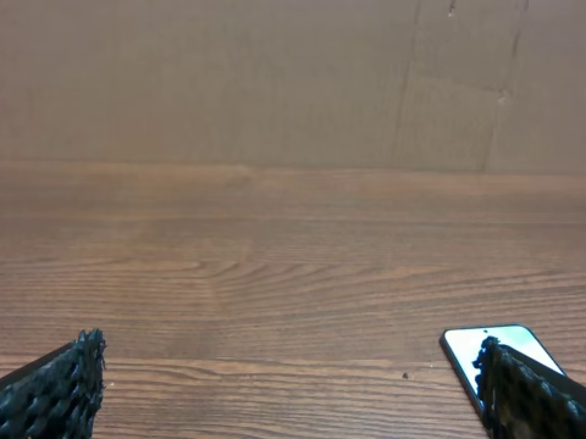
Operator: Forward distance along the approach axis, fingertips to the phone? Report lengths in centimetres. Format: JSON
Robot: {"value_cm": 17}
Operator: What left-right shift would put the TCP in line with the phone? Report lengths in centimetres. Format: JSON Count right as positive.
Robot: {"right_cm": 13}
